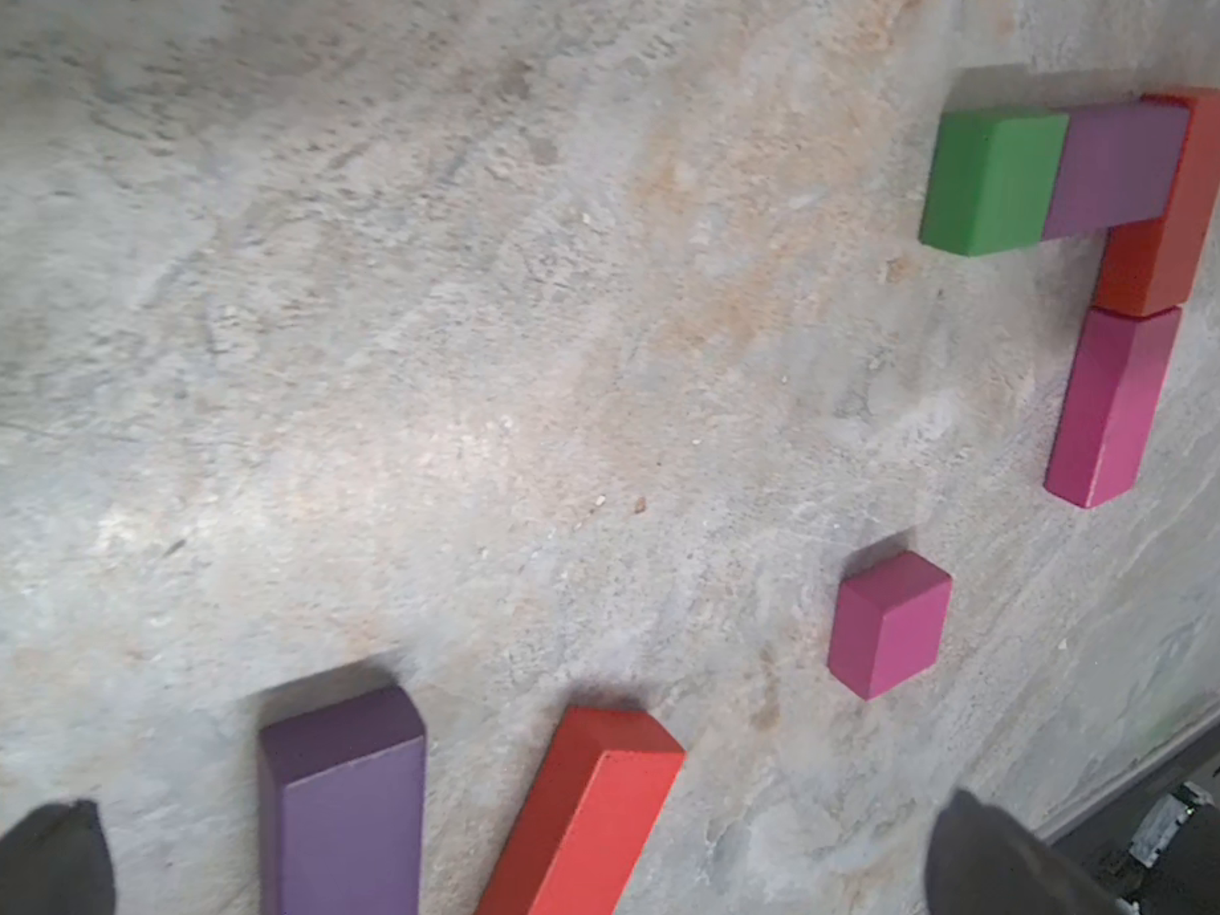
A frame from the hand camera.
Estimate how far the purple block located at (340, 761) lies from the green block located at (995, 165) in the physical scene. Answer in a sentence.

The direct distance between the green block located at (995, 165) and the purple block located at (340, 761) works out to 0.182 m.

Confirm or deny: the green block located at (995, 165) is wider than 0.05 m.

No

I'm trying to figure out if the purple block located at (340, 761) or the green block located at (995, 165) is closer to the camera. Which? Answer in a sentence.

Depth-wise, of the purple block located at (340, 761) and the green block located at (995, 165), the nearer is the purple block.

